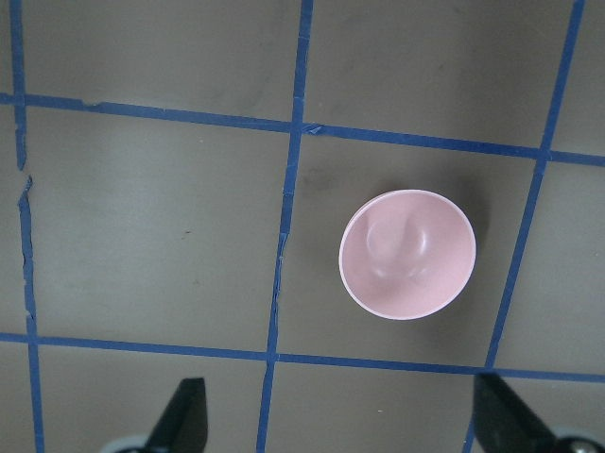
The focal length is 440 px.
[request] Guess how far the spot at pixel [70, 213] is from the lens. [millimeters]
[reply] Looks like 410 millimeters.
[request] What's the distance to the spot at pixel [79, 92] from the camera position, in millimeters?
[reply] That's 381 millimeters.
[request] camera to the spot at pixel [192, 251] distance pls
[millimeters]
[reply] The camera is 425 millimeters from the spot at pixel [192, 251].
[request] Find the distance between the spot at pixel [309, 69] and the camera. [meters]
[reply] 0.384 meters, roughly.
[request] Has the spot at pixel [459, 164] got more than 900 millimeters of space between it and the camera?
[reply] No.
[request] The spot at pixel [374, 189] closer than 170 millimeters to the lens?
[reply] No.
